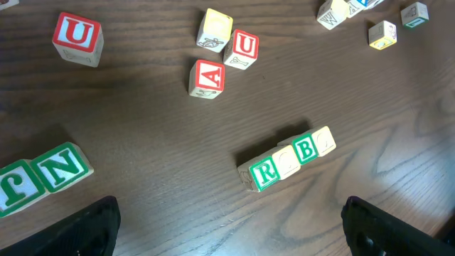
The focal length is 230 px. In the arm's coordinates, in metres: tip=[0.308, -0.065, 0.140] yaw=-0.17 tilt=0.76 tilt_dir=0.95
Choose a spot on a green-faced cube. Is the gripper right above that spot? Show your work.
Green-faced cube: pixel (62, 166)
Going straight down, the gripper lands at: (169, 191)
Error right in the image ≈ -0.088 m
Error up in the image ≈ 0.020 m
Image right, in the arm's axes = (cos(yaw), sin(yaw)) = (cos(-0.17), sin(-0.17)) = (0.986, -0.169)
Image up, in the arm's axes = (-sin(yaw), cos(yaw)) = (0.169, 0.986)
Move = error right · image right + error up · image up = -0.088 · (0.986, -0.169) + 0.020 · (0.169, 0.986) = (-0.083, 0.035) m
Target = tip + move = (0.308, -0.065) + (-0.083, 0.035) = (0.225, -0.030) m
Distance to move = √((-0.083)² + 0.035²) = 0.090 m
Lined up (within 0.02 m)? 0.090 ≥ 0.02, so no
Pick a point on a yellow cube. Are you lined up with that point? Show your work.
Yellow cube: pixel (382, 32)
Going straight down, the gripper lands at: (169, 191)
Error right in the image ≈ 0.314 m
Error up in the image ≈ 0.245 m
Image right, in the arm's axes = (cos(yaw), sin(yaw)) = (cos(-0.17), sin(-0.17)) = (0.986, -0.169)
Image up, in the arm's axes = (-sin(yaw), cos(yaw)) = (0.169, 0.986)
Move = error right · image right + error up · image up = 0.314 · (0.986, -0.169) + 0.245 · (0.169, 0.986) = (0.351, 0.189) m
Target = tip + move = (0.308, -0.065) + (0.351, 0.189) = (0.659, 0.124) m
Distance to move = √(0.351² + 0.189²) = 0.399 m
Lined up (within 0.02 m)? 0.399 ≥ 0.02, so no
